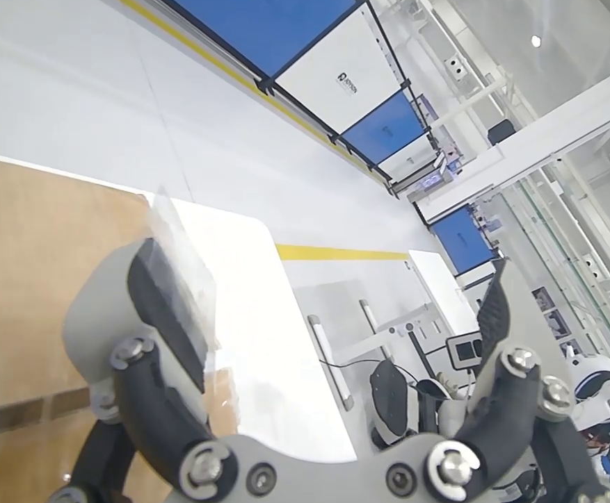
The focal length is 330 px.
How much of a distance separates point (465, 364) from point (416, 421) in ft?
0.37

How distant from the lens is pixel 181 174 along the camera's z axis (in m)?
1.57

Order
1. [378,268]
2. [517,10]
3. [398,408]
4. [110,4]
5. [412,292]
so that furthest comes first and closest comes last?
[517,10]
[412,292]
[378,268]
[110,4]
[398,408]

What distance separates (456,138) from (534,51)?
7.714 ft

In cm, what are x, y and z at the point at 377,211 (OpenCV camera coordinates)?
(97.8, -54.0, 442.0)

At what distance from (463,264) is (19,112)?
7.07 meters

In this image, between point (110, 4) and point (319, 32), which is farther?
point (319, 32)

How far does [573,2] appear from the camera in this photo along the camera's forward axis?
18.537ft

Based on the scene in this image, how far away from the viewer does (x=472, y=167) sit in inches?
256.55

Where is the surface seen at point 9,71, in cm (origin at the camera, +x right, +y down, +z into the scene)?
(-97.9, -59.1, 109.5)

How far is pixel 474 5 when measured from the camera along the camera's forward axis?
21.028ft

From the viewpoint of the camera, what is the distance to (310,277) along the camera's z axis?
2.15m

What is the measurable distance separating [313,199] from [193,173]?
1.28 meters

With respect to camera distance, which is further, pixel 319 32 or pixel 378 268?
pixel 378 268

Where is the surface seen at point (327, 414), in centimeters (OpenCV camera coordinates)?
(3.7, 26.3, 53.3)

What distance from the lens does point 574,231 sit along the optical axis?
6.77 meters

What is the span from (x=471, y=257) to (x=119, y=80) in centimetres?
674.6

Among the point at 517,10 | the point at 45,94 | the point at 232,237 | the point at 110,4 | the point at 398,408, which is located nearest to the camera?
the point at 398,408

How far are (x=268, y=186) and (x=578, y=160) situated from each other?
320.41 inches

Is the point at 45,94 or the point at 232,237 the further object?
the point at 45,94

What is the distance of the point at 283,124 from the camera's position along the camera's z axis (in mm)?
3047

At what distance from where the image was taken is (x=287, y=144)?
9.456 feet

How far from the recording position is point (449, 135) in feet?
22.05
